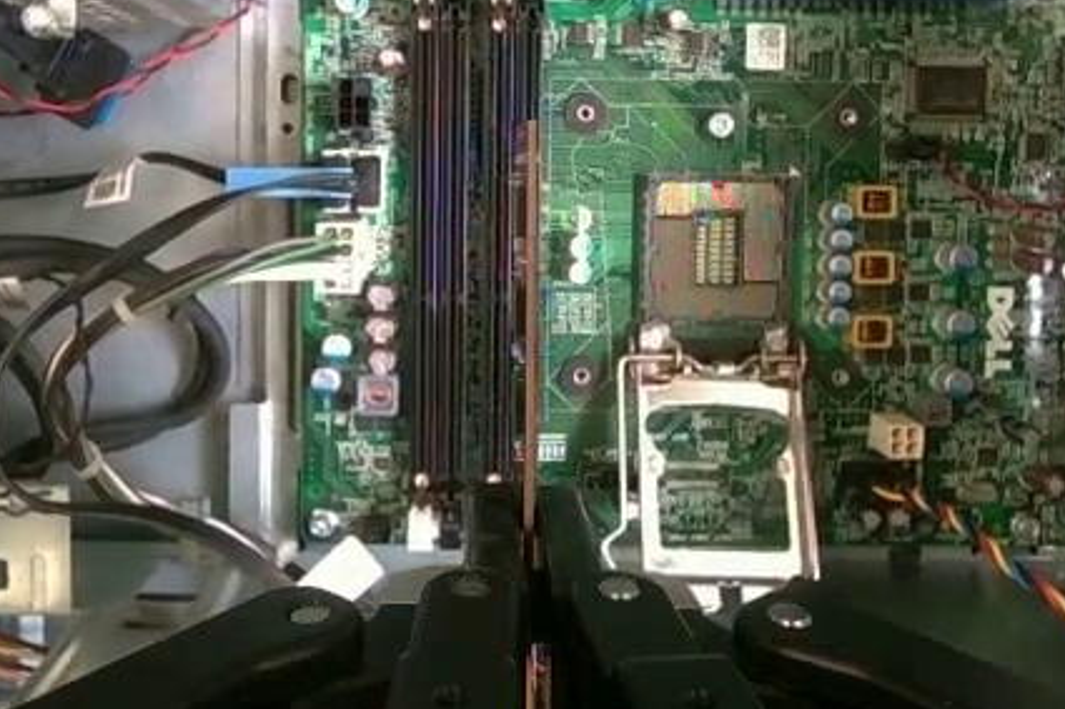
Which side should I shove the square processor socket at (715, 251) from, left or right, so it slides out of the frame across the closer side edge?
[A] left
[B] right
A

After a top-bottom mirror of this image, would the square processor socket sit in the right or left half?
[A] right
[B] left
A

